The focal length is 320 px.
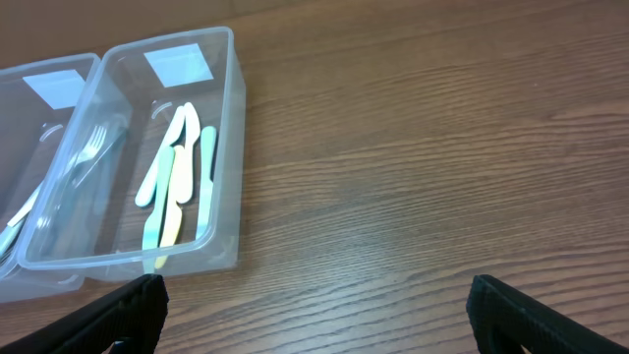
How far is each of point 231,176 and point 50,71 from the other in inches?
13.65

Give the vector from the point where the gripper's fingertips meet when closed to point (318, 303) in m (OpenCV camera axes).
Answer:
(0.008, 0.094, 0.226)

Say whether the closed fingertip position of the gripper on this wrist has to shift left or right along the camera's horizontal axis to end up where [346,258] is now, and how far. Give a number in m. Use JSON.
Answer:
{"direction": "right", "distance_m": 0.037}

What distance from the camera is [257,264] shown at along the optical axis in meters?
0.352

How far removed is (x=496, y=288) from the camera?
0.081m

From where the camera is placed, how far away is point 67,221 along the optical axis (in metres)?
0.423

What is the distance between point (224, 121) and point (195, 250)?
0.140m

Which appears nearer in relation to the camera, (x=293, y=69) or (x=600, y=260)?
(x=600, y=260)

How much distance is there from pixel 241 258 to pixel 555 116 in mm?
419

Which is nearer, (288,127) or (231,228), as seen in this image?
(231,228)

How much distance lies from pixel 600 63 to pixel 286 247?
0.482m

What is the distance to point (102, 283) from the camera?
1.203 ft

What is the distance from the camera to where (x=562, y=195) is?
0.339 metres

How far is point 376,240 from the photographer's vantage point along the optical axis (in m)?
0.346

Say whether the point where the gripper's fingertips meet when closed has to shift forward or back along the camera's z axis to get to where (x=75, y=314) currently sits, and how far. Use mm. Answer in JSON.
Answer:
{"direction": "back", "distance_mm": 27}

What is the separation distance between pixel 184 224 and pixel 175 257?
0.115 metres

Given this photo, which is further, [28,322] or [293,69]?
[293,69]

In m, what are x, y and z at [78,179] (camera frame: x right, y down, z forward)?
(-0.335, 0.006, 0.453)

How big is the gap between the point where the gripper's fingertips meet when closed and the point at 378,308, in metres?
0.243

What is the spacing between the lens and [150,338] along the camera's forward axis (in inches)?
3.44

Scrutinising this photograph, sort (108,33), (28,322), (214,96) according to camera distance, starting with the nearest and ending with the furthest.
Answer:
(28,322)
(214,96)
(108,33)

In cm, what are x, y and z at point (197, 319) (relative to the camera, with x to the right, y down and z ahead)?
(-11.9, 14.9, 33.0)

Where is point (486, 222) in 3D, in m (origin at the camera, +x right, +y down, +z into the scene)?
(0.186, 0.050, 0.337)

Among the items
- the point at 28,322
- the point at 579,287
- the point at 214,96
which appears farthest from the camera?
the point at 214,96

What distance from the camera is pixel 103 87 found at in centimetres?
42.8

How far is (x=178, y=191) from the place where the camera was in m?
0.407

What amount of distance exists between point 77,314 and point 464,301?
318mm
